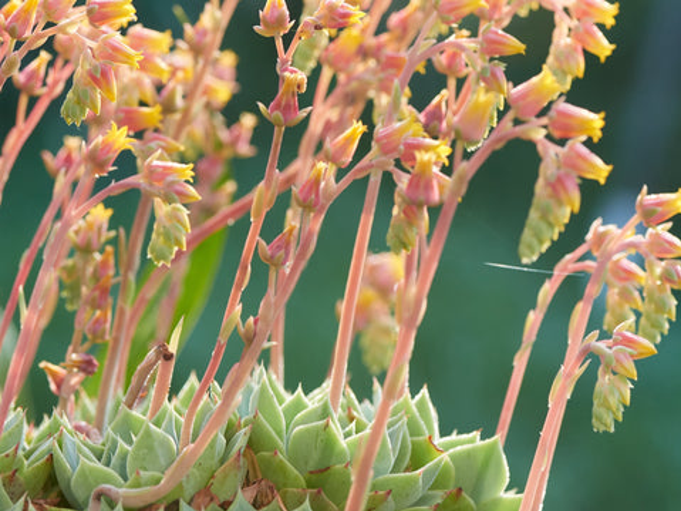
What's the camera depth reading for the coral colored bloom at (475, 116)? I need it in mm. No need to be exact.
430 mm

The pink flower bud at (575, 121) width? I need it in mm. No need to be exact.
9 mm

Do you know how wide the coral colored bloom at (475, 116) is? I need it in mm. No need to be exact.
9 mm

